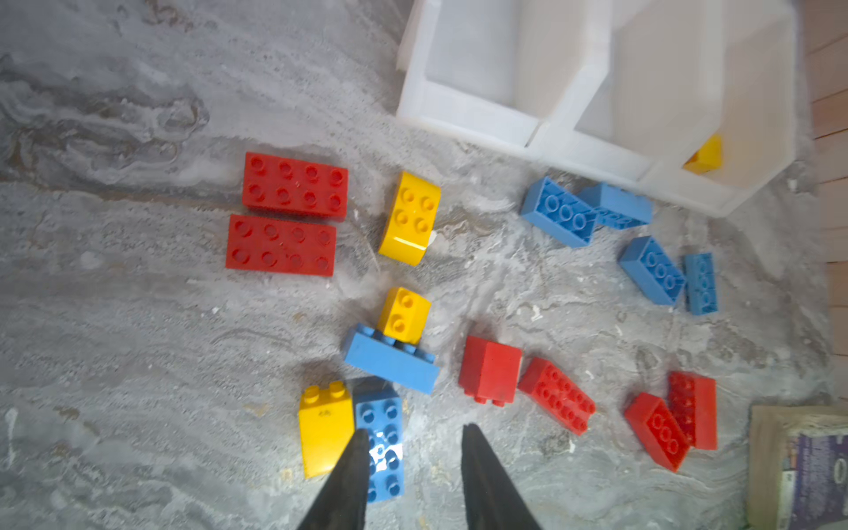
Input: Does the blue brick located at (646, 263) measure less than 3 in in width?
Output: yes
Input: So the gripper opens to 2 in. Is the yellow lego located at (404, 240) narrow enough for it?
Output: yes
Input: Measured against the blue brick located at (646, 263), does the blue lego located at (387, 357) sit left or right in the frame?
Output: left
